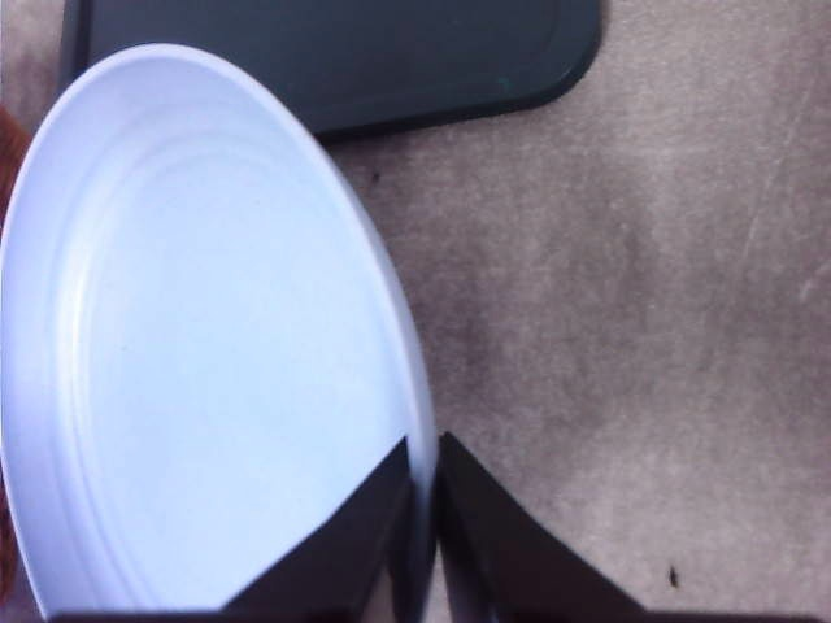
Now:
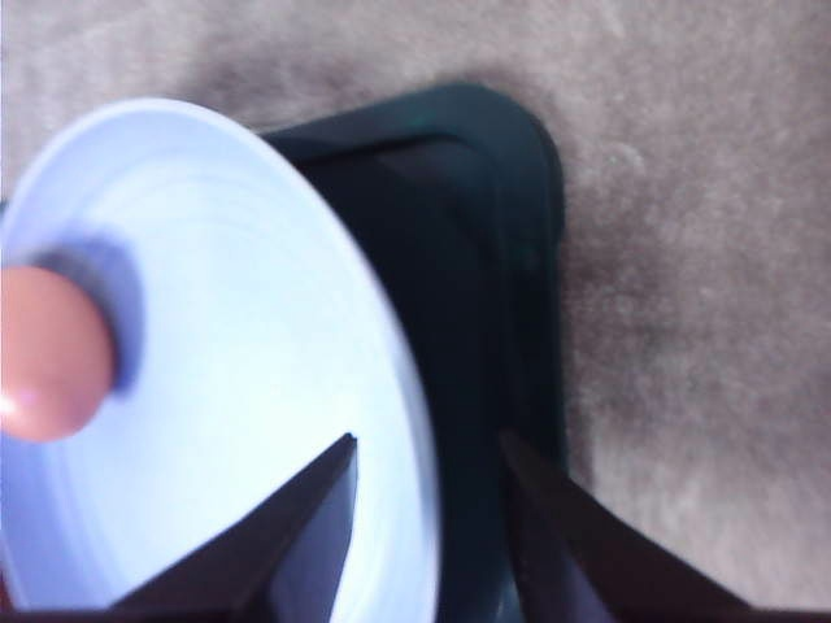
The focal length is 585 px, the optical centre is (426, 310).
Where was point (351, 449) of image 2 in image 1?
on the gripper
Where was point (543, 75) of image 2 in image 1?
out of view
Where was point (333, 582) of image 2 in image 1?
on the gripper
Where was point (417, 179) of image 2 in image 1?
out of view
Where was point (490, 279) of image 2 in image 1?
out of view
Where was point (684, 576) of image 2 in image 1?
on the gripper
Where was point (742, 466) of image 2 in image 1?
out of view
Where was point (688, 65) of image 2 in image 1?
out of view
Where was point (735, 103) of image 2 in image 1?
out of view
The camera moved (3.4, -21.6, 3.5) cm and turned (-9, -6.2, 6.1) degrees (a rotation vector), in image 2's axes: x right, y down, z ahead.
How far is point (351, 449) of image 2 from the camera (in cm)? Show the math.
Match in image 1: it moves with the camera, so can't triangulate
Estimated depth ≈ 11.4 cm
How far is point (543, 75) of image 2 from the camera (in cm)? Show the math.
Match in image 1: out of view, so can't triangulate
Estimated depth ≈ 12.7 cm
